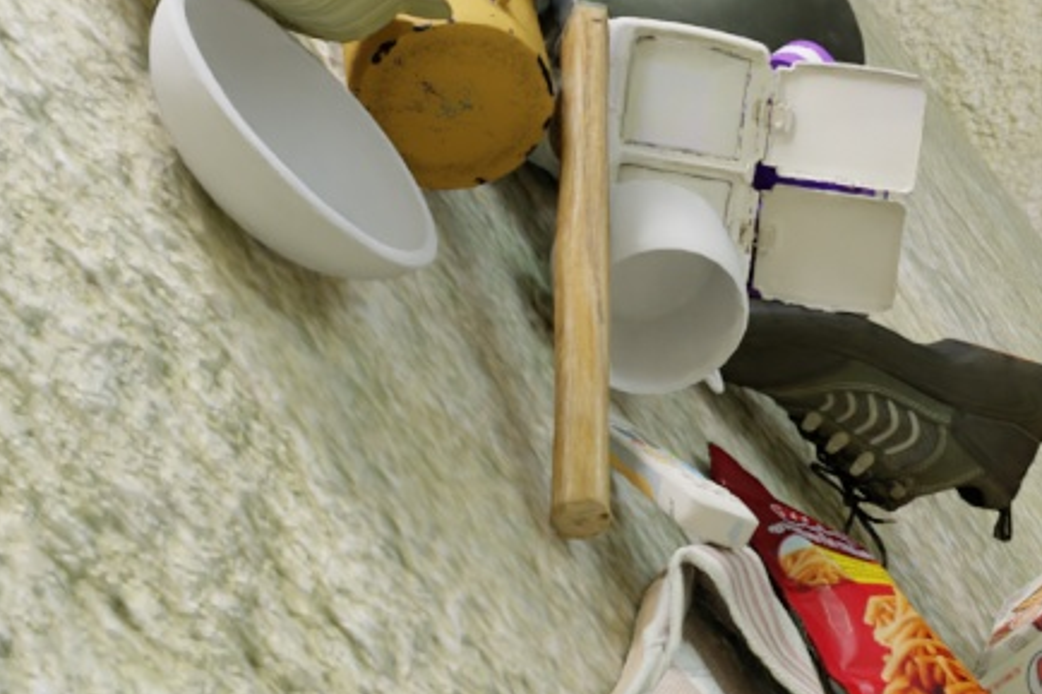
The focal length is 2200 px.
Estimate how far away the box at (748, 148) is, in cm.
116.3
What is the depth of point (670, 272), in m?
1.067
